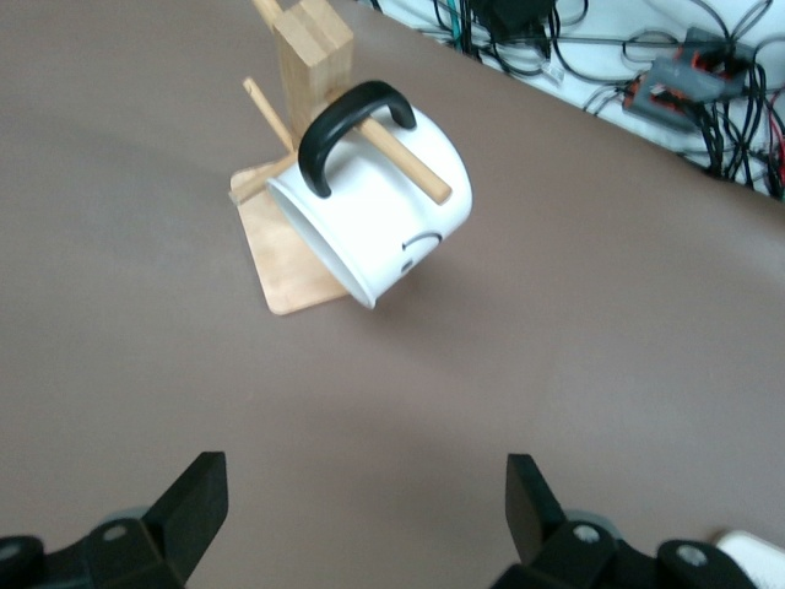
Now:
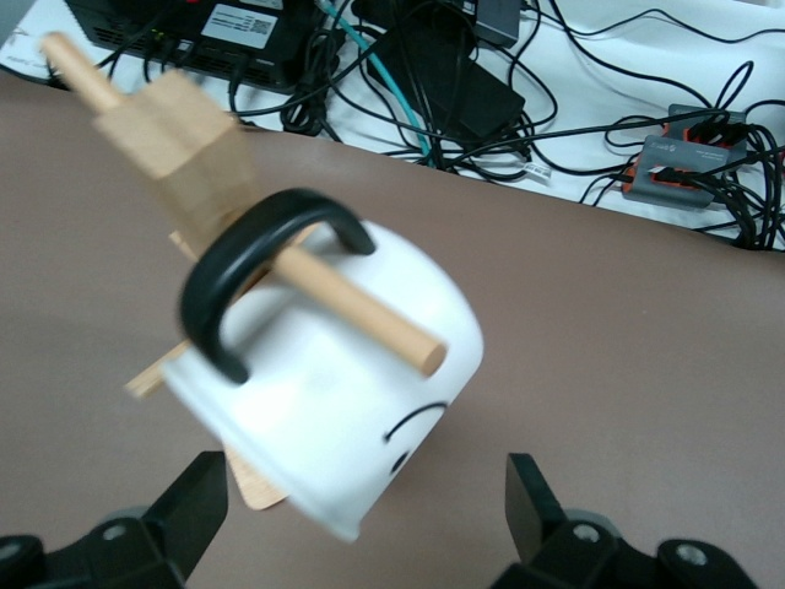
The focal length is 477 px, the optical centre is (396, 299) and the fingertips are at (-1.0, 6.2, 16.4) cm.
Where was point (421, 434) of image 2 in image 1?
[422, 253]
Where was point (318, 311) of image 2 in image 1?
[375, 160]
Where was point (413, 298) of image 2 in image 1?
[434, 163]
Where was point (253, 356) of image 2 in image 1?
[332, 182]
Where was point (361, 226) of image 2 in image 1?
[411, 110]
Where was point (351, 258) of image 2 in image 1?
[399, 129]
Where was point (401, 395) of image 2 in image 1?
[417, 219]
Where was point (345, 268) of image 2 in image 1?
[396, 135]
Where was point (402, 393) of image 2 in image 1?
[418, 218]
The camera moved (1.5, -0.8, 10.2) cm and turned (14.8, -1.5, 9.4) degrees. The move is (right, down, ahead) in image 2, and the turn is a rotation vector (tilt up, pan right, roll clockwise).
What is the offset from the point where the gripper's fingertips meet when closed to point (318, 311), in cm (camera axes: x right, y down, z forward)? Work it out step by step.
In image 1: (375, 160)
Lens distortion: small
With the camera's turn undone = (375, 160) rotated by (-14.8, 1.5, -9.4) degrees = (376, 291)
Disparity in x = 376 - 318 = 58 px
Pixels from centre = 376 - 396 = -20 px
Depth = (focal length × move right - pixels from centre × move ahead) / disparity = (477 × 1.5 - (-20) × 10.2) / 58 = (715.5 - (-204)) / 58 = 919.5 / 58 = 15.9 cm
Right of the camera = (x - centre x) × depth / focal length = (318 - 396) × 15.9 / 477 = -2.6 cm
Down from the camera = (y - centre y) × depth / focal length = (311 - 299) × 15.9 / 477 = 0.4 cm
From the fingertips = (right, down, depth) - fingertips = (-2.6, 0.4, 15.9) - (-1.0, 6.2, 16.4) = (-1.6, -5.8, -0.5) cm
Would closing now pinch that exact spot? no
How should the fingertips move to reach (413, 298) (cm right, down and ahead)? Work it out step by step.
In image 1: (434, 163)
Lens distortion: small
With the camera's turn undone = (434, 163) rotated by (-14.8, 1.5, -9.4) degrees = (433, 284)
Disparity in x = 433 - 413 = 20 px
Pixels from centre = 433 - 396 = 37 px
Depth = (focal length × move right - pixels from centre × move ahead) / disparity = (477 × 1.5 - 37 × 10.2) / 20 = (715.5 - 377.4) / 20 = 338.1 / 20 = 16.9 cm
Right of the camera = (x - centre x) × depth / focal length = (413 - 396) × 16.9 / 477 = 0.6 cm
Down from the camera = (y - centre y) × depth / focal length = (298 - 299) × 16.9 / 477 = 0.0 cm
From the fingertips = (right, down, depth) - fingertips = (0.6, 0.0, 16.9) - (-1.0, 6.2, 16.4) = (1.6, -6.2, 0.5) cm
Would closing now pinch that exact spot? no
